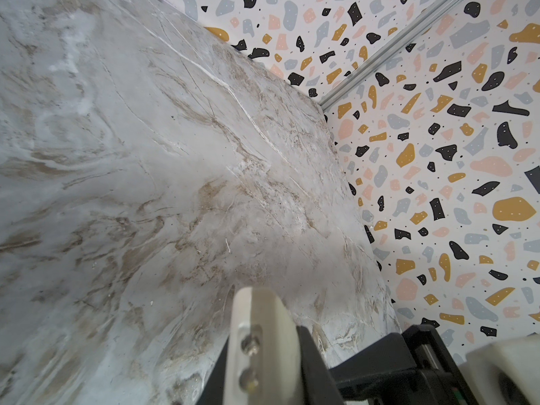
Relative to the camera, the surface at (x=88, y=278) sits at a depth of 18.8 centimetres.
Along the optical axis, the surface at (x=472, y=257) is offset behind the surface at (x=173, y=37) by 18.1 centimetres.
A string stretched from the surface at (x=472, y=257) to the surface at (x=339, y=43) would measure 61.0 centimetres.
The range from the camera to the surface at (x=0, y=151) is 18.1 centimetres.
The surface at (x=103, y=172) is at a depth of 22.8 centimetres.
